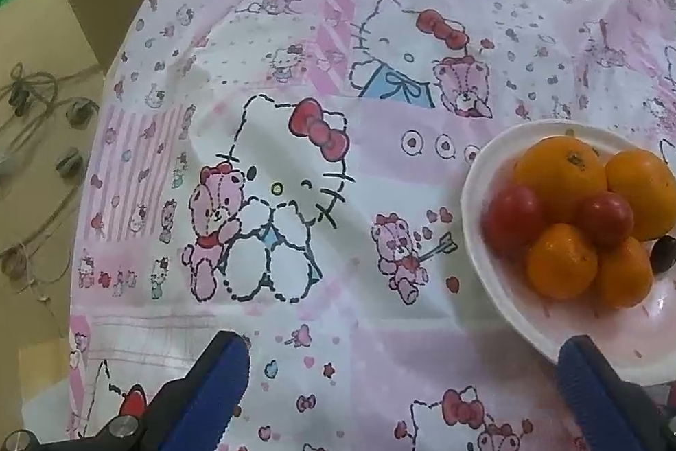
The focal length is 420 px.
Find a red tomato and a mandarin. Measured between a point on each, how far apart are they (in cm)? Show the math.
Red tomato: pixel (511, 221), depth ≈ 22.9 cm
Mandarin: pixel (637, 175), depth ≈ 24.1 cm
Offset in the image plane ≈ 9.6 cm
Depth offset = 24.1 − 22.9 = 1.2 cm
Total distance = √(offset in the image plane² + depth offset²) = √(9.6² + 1.2²) = 9.7 cm
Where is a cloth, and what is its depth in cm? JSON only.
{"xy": [287, 143], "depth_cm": 24.5}
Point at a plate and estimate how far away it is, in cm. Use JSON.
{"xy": [653, 342], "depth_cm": 22.4}
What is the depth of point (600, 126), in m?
0.319
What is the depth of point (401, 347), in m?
0.213
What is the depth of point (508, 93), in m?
0.310
